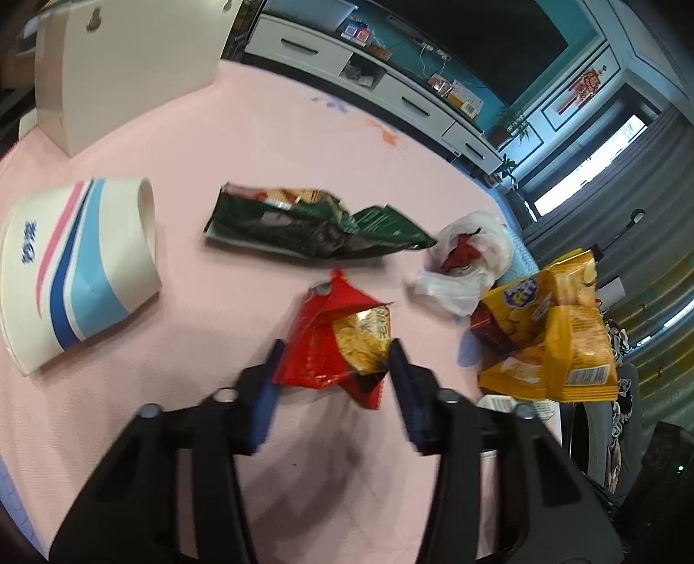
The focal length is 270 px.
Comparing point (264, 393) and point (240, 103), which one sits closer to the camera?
point (264, 393)

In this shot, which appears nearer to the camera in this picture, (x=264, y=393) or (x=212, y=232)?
(x=264, y=393)

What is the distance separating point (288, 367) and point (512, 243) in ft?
0.76

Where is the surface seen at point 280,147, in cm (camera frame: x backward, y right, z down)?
(-21.1, -4.9, -11.6)

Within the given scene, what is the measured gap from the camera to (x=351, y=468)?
115mm

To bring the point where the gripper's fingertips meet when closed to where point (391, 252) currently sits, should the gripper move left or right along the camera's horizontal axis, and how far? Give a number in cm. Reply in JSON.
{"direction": "right", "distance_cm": 3.6}

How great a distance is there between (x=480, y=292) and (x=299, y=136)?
22.2 centimetres

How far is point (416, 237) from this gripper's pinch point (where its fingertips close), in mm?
83

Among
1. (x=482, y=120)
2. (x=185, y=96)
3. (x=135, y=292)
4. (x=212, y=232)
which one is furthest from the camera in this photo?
(x=482, y=120)

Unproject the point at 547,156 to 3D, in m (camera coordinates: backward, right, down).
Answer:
(-1.879, 2.175, -1.269)

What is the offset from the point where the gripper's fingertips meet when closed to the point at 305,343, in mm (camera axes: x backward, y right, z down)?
(26, -12, -9)

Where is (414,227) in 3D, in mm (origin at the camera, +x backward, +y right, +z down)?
(-170, 52, -35)

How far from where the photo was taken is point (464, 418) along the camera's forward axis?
65 millimetres

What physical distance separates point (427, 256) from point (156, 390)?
230 millimetres

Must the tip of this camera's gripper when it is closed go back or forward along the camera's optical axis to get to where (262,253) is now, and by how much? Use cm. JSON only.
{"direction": "forward", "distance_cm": 2.3}

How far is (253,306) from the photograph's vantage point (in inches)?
5.34

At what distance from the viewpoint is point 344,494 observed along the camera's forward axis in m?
0.10

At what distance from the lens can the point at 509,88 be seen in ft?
4.46

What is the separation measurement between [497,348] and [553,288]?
9.2 centimetres

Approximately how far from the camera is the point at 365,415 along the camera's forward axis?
0.443 ft

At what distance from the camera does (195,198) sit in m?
0.15

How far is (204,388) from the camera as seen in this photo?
10.4 cm

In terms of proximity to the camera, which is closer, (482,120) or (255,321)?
(255,321)

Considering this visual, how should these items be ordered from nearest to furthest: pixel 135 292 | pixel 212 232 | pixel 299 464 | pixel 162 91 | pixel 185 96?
pixel 135 292 < pixel 299 464 < pixel 212 232 < pixel 162 91 < pixel 185 96

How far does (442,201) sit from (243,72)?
0.32 m

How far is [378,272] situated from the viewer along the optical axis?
193 mm

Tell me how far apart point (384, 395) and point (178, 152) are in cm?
21.8
